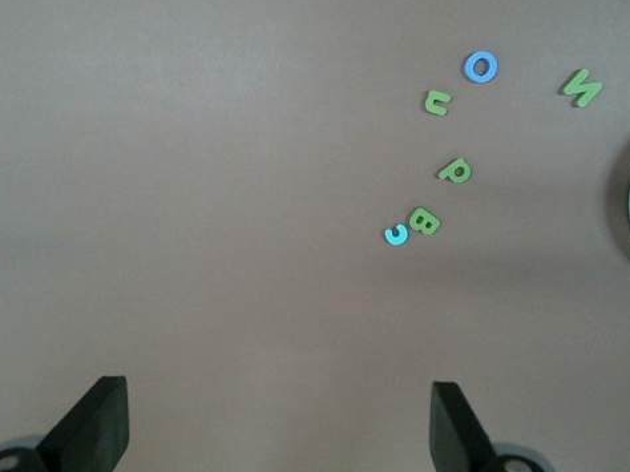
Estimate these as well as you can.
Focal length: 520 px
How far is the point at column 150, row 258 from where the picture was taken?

626 mm

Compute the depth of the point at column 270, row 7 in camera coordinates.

549 mm

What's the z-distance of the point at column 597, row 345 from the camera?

618 mm

